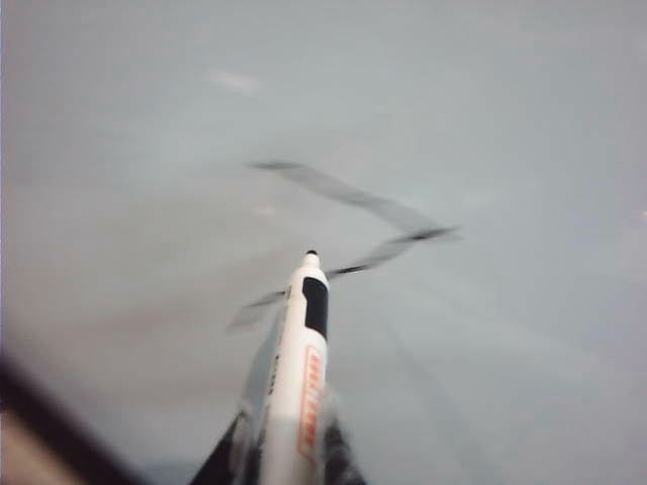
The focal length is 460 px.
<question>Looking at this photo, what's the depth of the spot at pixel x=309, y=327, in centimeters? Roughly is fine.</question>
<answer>13cm</answer>
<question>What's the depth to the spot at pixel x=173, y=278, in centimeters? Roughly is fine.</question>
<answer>29cm</answer>
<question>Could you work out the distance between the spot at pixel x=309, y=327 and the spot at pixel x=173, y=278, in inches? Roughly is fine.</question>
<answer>7in</answer>
